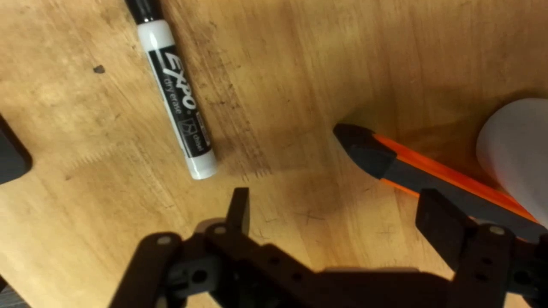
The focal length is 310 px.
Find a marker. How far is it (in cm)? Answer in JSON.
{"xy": [180, 98], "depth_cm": 17.6}
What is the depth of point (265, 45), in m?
0.184
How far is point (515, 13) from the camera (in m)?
0.185
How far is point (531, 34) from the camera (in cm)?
19.0
